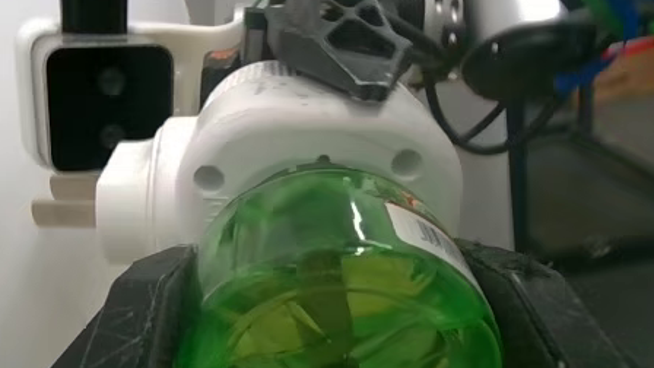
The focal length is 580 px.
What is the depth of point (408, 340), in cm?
7.5
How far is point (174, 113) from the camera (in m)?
0.182
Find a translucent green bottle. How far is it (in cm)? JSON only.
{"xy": [339, 357], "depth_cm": 7.6}
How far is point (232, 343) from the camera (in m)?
0.074
